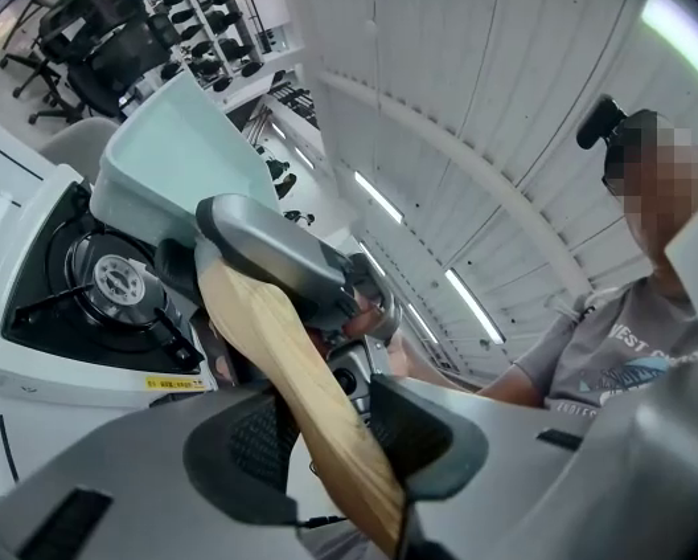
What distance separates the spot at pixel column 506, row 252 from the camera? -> Roughly 1.97 m.
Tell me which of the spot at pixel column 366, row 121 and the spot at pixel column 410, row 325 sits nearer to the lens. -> It's the spot at pixel column 366, row 121.
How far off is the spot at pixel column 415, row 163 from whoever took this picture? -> Its depth is about 2.45 m.
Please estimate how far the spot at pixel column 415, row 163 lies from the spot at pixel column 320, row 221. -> About 2.86 m, straight-line.
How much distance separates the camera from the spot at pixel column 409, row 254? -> 4.28 m from the camera.
